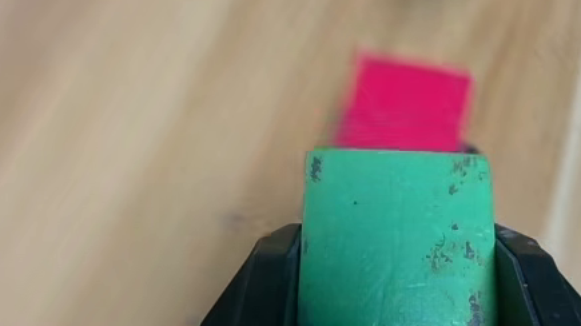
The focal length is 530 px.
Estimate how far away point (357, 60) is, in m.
0.231
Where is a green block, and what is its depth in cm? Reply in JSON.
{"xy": [397, 251], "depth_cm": 10.5}
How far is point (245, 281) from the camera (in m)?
0.095
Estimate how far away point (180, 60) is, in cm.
23.3
